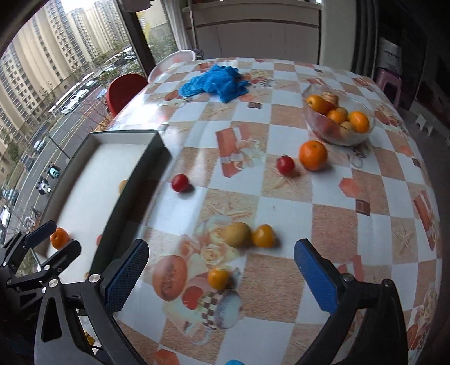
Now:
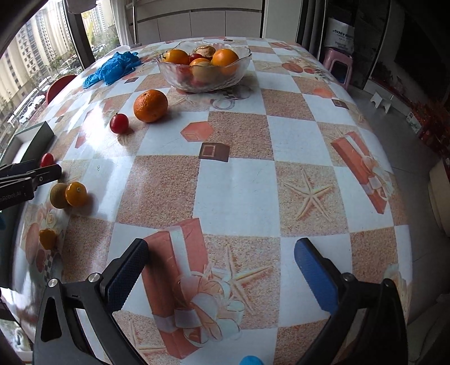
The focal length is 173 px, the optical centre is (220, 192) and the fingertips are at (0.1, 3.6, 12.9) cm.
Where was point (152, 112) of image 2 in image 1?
[319, 164]
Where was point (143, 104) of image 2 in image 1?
[314, 156]
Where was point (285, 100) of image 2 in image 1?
[387, 159]
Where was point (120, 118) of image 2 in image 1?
[288, 161]
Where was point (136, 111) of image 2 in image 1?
[305, 160]
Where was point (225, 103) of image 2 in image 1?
[357, 161]
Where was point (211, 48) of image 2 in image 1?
[335, 97]
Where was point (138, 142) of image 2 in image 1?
[309, 189]
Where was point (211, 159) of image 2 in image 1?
[362, 213]
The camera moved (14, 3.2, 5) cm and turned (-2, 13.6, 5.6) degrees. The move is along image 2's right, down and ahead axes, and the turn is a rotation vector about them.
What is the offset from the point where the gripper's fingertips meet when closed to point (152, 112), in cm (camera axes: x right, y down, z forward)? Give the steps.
Same point in image 1: (319, 164)
Lens distortion: too large to triangulate
Depth ~ 15.3 cm
Right of the camera ~ -6.9 cm
Down from the camera ~ -8.1 cm
From the fingertips = (right, down, depth) - fingertips = (-6.9, -8.1, 15.3) - (0.1, 3.6, 12.9) = (-7.0, -11.7, 2.4) cm
Would closing now pinch that exact spot? no
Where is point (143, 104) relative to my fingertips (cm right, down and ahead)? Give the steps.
Same point in image 1: (314, 156)
Lens distortion: too large to triangulate
Depth ~ 14.6 cm
Right of the camera ~ -7.8 cm
Down from the camera ~ -8.9 cm
From the fingertips = (right, down, depth) - fingertips = (-7.8, -8.9, 14.6) - (0.1, 3.6, 12.9) = (-7.9, -12.5, 1.7) cm
Would closing now pinch that exact spot? no
